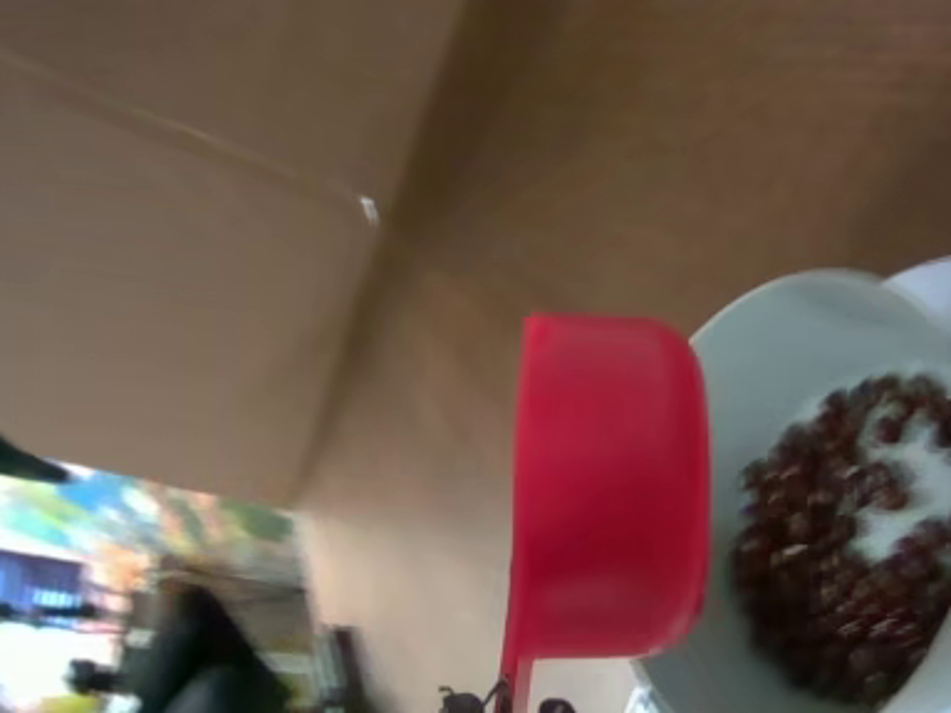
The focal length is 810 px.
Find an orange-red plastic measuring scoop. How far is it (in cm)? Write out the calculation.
Position in the image: (610, 441)
Endpoints: (601, 655), (622, 319)
Apparent span = sqrt((622 - 601)**2 + (655 - 319)**2) = 337 px
True span ~ 4.8 cm
Distance from the camera = focal length * true span / apparent span = 810 * 4.8 / 337 = 11.5 cm
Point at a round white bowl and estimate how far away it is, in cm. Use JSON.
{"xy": [818, 332], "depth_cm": 21.9}
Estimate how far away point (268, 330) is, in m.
0.97
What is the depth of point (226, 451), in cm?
101.0
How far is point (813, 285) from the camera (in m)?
0.20
